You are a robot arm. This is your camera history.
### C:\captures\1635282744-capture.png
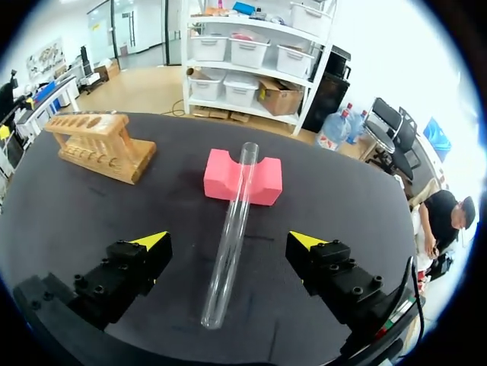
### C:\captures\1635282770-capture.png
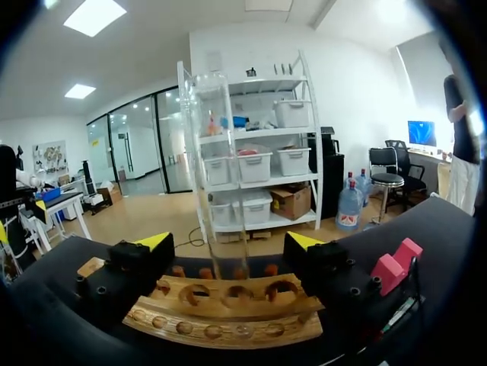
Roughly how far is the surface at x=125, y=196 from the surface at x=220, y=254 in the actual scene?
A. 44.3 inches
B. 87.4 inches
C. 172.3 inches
C
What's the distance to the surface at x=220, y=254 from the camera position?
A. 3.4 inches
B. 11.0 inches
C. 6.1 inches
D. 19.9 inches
A
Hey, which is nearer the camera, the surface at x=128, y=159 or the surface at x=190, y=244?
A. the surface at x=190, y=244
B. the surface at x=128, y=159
A
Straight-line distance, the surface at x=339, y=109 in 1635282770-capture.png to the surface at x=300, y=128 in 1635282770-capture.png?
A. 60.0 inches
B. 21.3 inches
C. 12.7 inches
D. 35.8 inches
D
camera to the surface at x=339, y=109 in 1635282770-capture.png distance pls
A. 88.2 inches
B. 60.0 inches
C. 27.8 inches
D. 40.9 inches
B
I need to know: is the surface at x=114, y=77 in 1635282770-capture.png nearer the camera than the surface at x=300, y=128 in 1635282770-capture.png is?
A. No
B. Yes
A
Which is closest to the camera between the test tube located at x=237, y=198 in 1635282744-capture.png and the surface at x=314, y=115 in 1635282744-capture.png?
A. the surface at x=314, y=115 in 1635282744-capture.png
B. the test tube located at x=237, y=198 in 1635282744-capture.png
B
